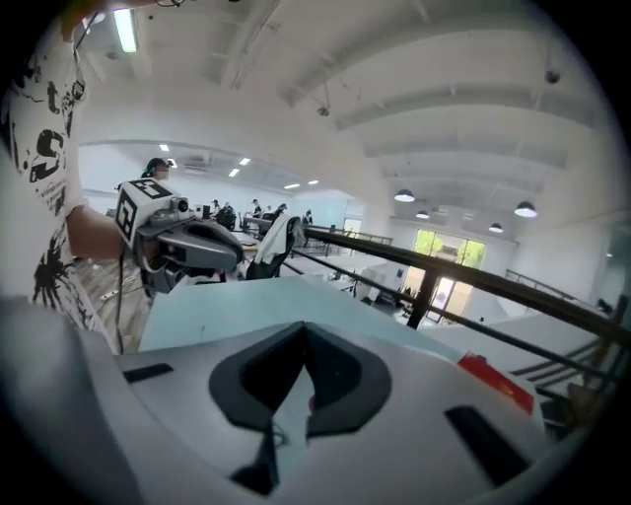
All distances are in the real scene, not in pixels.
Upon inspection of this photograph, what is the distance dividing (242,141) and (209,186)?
358.8cm

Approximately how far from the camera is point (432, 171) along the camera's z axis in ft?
11.909

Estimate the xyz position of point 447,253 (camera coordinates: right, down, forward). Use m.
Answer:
(5.287, 0.096, 4.494)

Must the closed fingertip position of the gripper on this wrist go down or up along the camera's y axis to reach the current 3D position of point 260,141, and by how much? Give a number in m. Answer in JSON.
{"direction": "up", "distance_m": 2.230}

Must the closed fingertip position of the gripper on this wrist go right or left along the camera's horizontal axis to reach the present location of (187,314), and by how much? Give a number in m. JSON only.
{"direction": "left", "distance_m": 0.376}

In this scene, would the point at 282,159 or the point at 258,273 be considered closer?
the point at 258,273

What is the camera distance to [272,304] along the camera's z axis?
1.798 feet

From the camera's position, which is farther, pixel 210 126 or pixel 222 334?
pixel 210 126

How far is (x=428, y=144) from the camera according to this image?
2.785 metres

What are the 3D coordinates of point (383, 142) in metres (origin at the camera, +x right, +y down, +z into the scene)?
(2.152, -3.181, 3.501)

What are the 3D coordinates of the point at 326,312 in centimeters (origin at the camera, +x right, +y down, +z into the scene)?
(6.9, 23.7, 55.3)

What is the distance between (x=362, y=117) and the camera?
268.4cm

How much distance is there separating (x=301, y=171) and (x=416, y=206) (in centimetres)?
507.0

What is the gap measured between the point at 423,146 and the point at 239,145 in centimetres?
449.9

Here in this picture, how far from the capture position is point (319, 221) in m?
5.668

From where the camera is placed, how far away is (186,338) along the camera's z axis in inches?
11.19

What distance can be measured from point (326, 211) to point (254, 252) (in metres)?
4.641

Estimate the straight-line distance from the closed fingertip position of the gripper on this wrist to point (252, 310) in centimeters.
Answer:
45.1

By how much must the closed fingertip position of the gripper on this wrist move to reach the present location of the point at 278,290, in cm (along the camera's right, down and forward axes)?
(-13.5, 12.8, 56.2)

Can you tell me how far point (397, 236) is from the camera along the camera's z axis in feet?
18.932

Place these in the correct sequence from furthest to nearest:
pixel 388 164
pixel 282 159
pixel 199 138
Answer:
pixel 388 164
pixel 282 159
pixel 199 138

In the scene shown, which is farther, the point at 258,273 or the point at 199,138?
the point at 199,138

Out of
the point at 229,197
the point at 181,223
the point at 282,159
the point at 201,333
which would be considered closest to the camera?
the point at 181,223

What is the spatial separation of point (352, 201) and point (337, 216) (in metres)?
0.812

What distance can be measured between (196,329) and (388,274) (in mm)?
6973

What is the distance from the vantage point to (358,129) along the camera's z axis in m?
3.251

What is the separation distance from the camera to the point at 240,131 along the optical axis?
7.136ft
